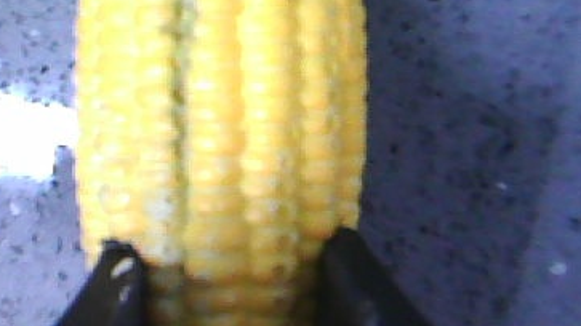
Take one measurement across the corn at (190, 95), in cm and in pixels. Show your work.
Real size ≈ 4.3 cm
Endpoints: (76, 95), (364, 95)
Size in the image = 364 - 76 = 288 px
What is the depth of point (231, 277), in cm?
10.5
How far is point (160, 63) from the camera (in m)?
0.107
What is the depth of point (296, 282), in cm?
10.2
